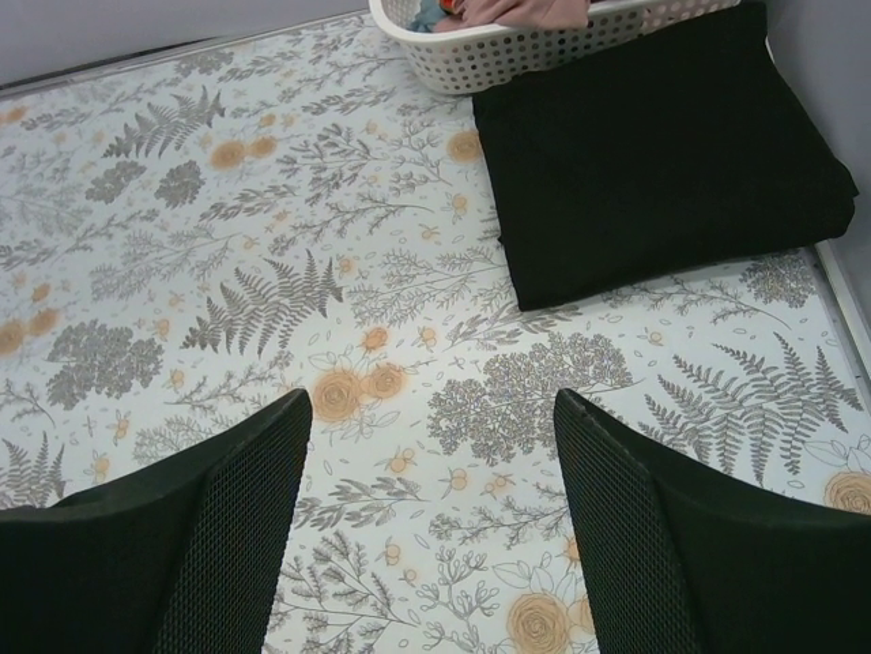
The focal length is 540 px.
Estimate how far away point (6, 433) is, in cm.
48.3
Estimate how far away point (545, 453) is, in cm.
38.0
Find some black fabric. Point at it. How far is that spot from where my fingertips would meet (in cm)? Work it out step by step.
Where the fingertips would meet: at (431, 402), depth ≈ 14.9 cm
Black fabric: at (660, 156), depth ≈ 41.5 cm
Ahead = object depth - fingertip depth = 41.5 - 14.9 = 26.6 cm
Right of the fingertips ≈ 17.7 cm
Down from the fingertips ≈ -15.7 cm
Distance = √(ahead² + right² + down²) = √(26.6² + 17.7² + (-15.7)²) = 35.6 cm
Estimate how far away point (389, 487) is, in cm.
39.3
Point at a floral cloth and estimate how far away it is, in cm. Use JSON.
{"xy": [249, 221], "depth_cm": 52.7}
